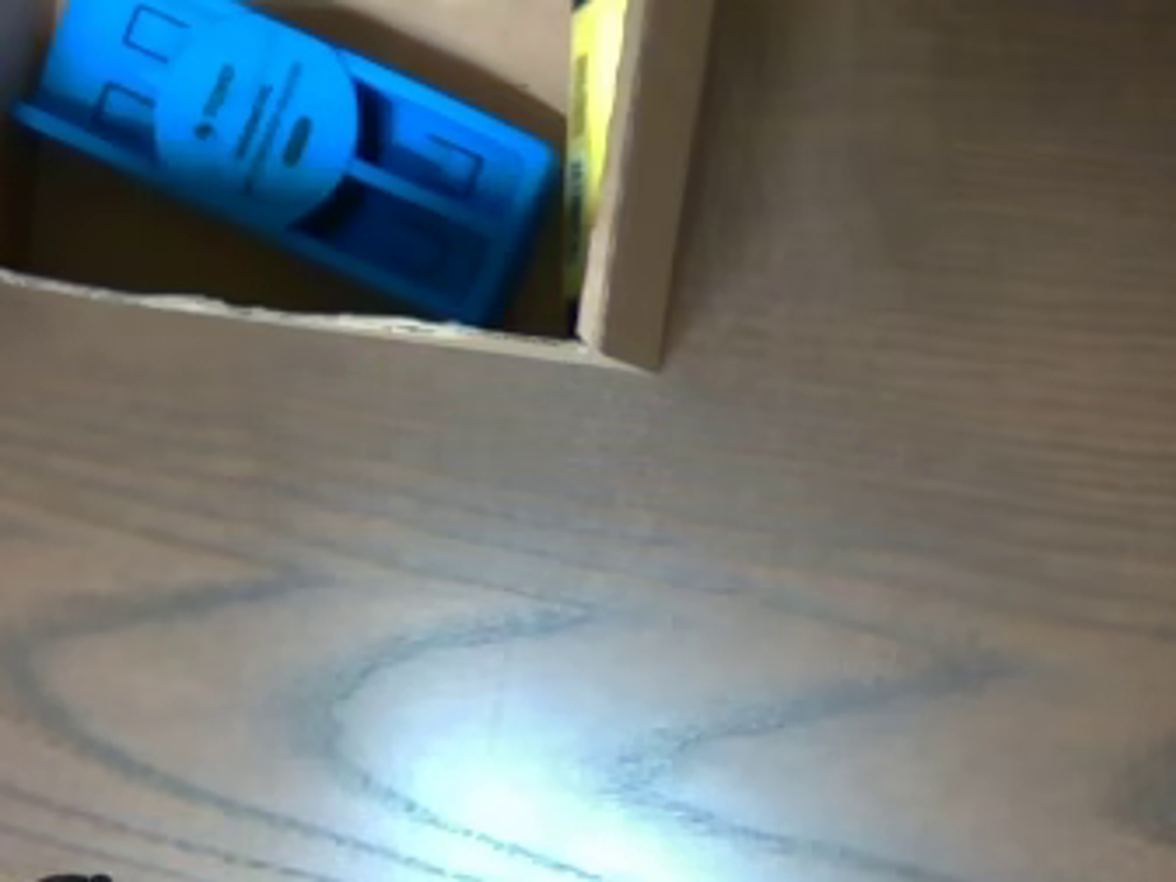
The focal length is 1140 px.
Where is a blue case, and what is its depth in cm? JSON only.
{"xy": [302, 141], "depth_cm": 28.5}
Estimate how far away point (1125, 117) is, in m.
0.292
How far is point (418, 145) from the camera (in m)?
0.293
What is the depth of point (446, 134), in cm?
29.1
